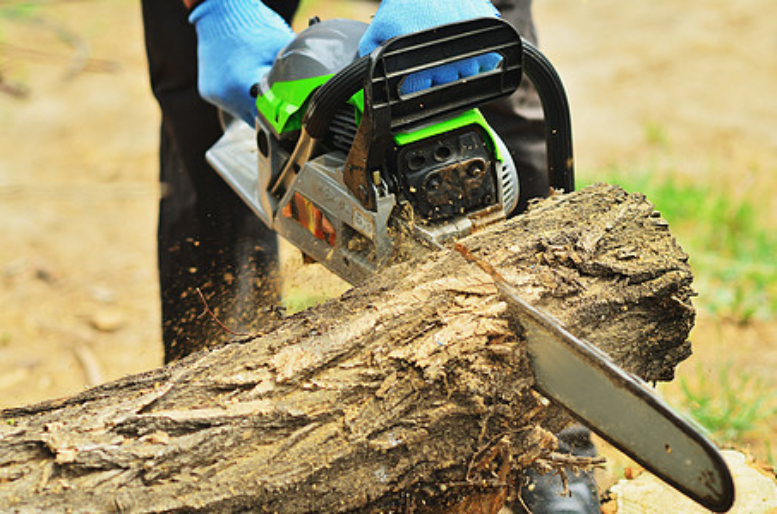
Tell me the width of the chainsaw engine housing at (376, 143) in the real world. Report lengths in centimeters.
Around 23.6 centimeters across.
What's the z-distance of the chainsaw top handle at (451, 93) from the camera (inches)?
Approximately 46.3 inches.
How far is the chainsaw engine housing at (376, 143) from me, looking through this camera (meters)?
1.157 meters from the camera.
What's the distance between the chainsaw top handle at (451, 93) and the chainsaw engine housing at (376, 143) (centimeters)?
I'd say 8.8 centimeters.
